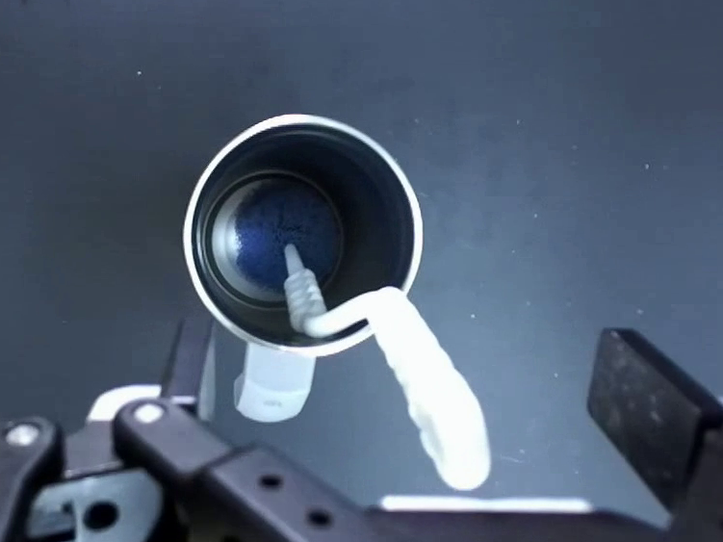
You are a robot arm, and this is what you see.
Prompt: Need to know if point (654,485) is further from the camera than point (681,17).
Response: no

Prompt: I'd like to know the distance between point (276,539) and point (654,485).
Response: roughly 9.1 cm

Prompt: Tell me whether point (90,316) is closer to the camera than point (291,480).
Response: no

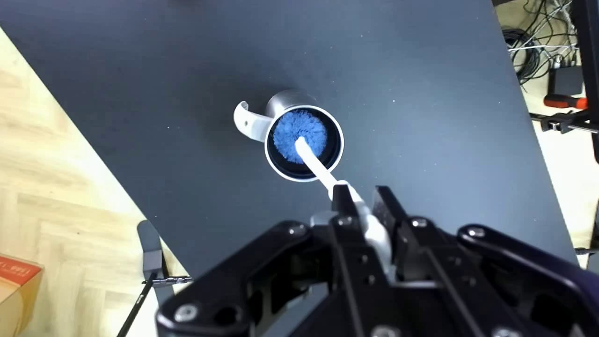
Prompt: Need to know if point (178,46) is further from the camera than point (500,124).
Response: no

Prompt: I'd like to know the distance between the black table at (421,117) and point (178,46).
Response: roughly 42.2 cm

